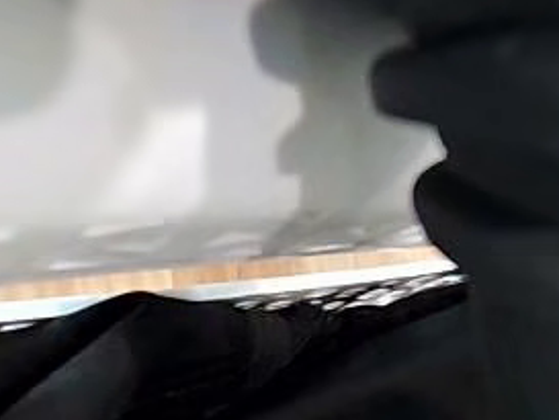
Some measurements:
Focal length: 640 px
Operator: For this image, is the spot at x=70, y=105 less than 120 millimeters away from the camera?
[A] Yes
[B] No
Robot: [A]
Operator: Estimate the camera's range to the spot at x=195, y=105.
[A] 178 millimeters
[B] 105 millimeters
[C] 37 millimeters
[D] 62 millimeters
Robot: [D]
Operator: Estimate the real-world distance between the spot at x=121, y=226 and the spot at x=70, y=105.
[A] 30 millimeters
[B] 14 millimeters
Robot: [B]
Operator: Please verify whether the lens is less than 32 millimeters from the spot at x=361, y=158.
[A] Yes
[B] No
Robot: [B]
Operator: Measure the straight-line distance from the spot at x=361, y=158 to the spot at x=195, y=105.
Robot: 18 millimeters
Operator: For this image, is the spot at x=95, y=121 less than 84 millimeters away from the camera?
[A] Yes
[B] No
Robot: [A]
